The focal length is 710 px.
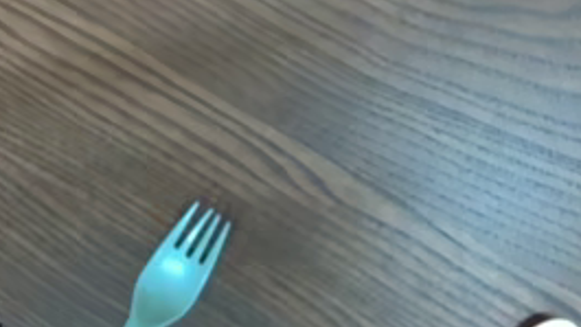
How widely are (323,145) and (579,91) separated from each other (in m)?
0.118

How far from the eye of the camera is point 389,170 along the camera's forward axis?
12.29 inches

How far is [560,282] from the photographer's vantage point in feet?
1.013

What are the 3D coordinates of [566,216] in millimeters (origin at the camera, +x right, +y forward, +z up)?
(123, 309, -23)

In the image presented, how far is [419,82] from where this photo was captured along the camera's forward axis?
312 mm

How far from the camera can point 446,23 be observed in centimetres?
31.2

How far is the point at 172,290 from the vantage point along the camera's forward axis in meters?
0.309

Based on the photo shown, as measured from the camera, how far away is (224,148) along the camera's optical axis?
1.035 ft

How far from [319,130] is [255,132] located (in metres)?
0.028

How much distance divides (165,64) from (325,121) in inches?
2.93

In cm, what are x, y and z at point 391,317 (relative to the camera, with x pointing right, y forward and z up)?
(4.4, 31.2, -6.6)

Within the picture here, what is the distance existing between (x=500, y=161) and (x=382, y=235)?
0.203ft

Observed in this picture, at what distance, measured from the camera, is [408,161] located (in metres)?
0.312

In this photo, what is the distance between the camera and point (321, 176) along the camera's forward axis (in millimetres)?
314

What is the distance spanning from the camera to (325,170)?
1.028 ft

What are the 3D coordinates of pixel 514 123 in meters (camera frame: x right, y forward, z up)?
(0.100, 0.310, 0.018)

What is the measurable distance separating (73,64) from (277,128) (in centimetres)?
9.3

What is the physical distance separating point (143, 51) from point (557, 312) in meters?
0.215
